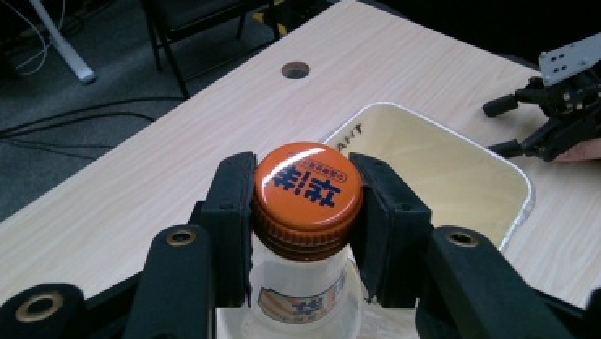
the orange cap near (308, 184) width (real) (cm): 2.6
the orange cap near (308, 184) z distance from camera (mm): 91
